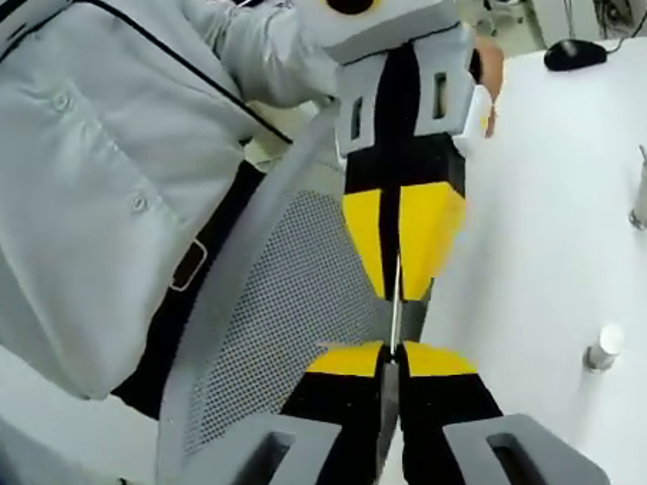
1. Quick one: pixel (454, 248) nearer the lens than pixel (143, 100)?
no
2. What is the direct line distance between pixel (488, 6) and pixel (143, 100)?
325.0 cm
3. From the camera, how far is pixel (591, 253)?
17.7 cm
4. What is the distance between the camera and pixel (411, 259)?
11.5 cm
